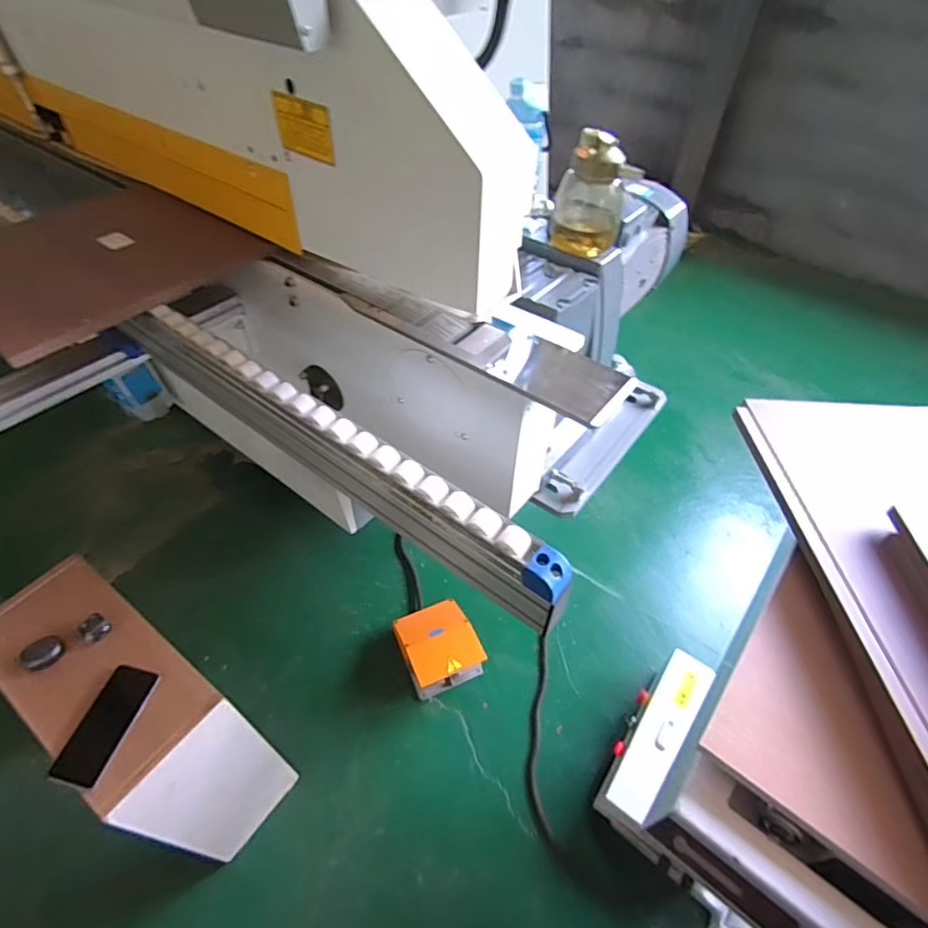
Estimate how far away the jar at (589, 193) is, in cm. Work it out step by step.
Edge pixels: (612, 134), (568, 254)
Actual size ≈ 21.4 cm
Size in the image = √((612 − 568)² + (254 − 134)²) = 128 px
Focal length ≈ 540 px
Depth = focal length × actual size ÷ size in the image = 540 × 21.4 ÷ 128 = 90.3 cm
